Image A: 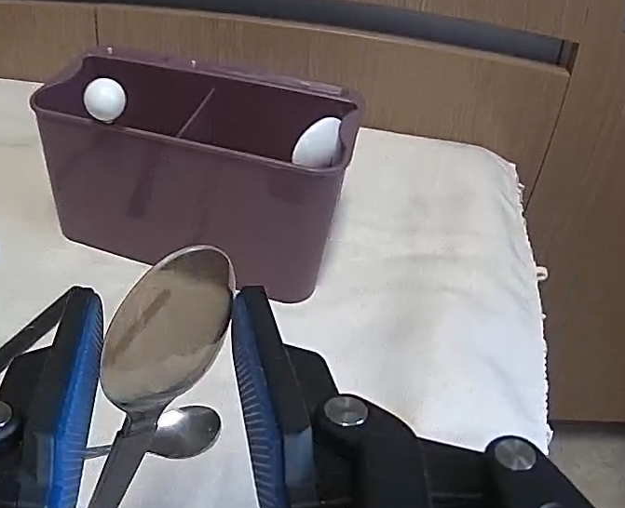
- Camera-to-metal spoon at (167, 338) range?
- 13.1 centimeters
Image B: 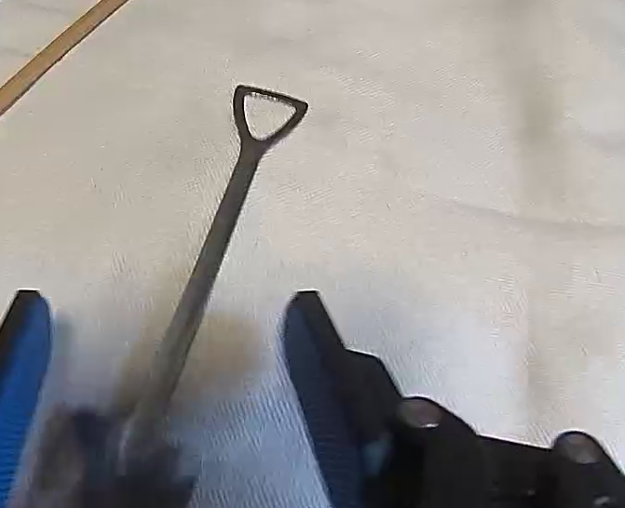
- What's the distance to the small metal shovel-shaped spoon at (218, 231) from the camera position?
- 15.3 centimeters
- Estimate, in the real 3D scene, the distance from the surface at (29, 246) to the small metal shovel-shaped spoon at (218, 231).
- 5.2 centimeters
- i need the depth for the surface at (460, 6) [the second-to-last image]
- 43.5 centimeters
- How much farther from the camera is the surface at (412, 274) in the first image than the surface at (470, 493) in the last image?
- 30.8 centimeters
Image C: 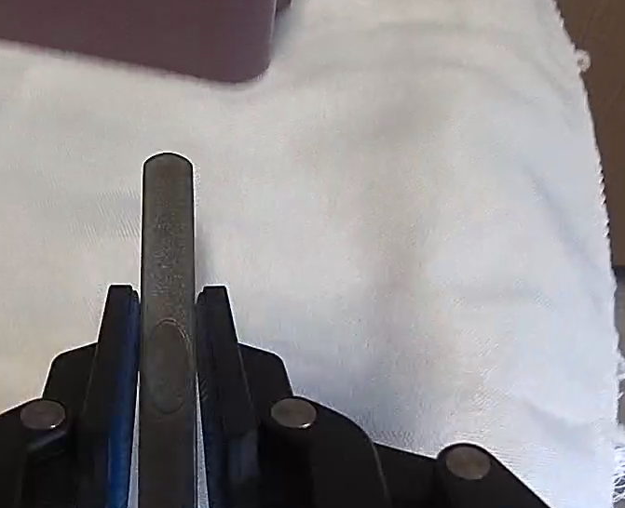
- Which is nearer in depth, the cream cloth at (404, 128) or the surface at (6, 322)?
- The surface at (6, 322)
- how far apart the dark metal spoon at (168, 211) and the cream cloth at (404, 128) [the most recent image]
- 12.1 centimeters
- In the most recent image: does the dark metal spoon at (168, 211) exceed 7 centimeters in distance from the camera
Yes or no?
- Yes
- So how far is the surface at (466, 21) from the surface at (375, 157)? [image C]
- 10.4 centimeters
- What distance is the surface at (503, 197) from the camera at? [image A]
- 45.2 centimeters
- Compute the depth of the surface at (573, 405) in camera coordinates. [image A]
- 78.3 centimeters
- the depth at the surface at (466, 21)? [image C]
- 26.3 centimeters
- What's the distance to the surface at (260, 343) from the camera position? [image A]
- 10.5 centimeters
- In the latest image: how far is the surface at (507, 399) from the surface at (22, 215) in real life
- 17.8 centimeters
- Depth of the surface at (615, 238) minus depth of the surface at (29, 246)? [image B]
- 2.2 centimeters
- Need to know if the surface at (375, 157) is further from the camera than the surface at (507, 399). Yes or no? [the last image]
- Yes
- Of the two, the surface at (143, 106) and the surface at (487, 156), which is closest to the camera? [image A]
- The surface at (143, 106)
